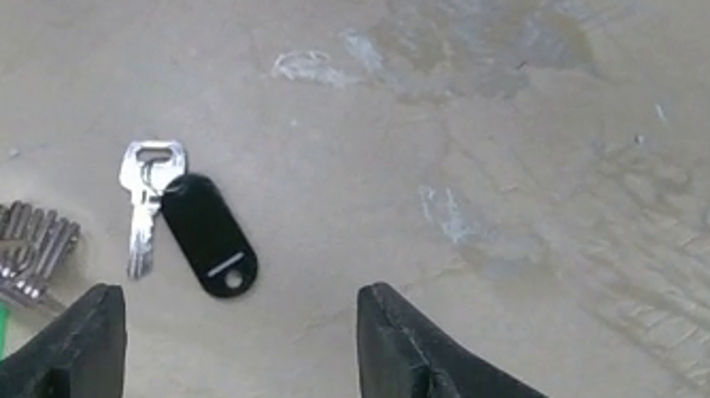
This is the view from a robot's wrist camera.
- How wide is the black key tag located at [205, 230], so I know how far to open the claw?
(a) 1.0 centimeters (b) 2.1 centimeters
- (b) 2.1 centimeters
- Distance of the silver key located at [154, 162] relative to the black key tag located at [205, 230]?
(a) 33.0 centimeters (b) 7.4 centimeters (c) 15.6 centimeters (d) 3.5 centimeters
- (d) 3.5 centimeters
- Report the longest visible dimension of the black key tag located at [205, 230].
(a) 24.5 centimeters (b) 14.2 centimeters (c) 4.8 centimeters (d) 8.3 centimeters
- (c) 4.8 centimeters
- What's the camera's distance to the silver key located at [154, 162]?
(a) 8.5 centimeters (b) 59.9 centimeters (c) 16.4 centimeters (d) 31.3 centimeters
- (d) 31.3 centimeters
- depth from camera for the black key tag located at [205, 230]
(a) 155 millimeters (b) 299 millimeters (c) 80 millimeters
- (b) 299 millimeters
